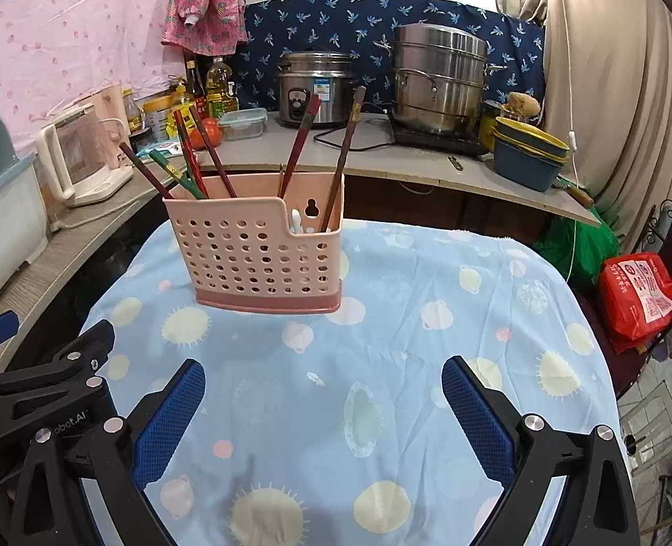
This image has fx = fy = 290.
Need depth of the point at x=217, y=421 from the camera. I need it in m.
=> About 0.232 m.
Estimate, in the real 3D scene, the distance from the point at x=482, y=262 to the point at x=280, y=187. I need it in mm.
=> Straight line: 293 mm.
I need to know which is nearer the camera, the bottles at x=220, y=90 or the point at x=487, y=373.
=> The point at x=487, y=373, by the look of it.
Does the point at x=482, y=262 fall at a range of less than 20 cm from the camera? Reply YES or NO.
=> NO
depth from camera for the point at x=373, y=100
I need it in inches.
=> Around 40.4 in.
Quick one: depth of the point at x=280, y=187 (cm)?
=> Maybe 30.1 cm.
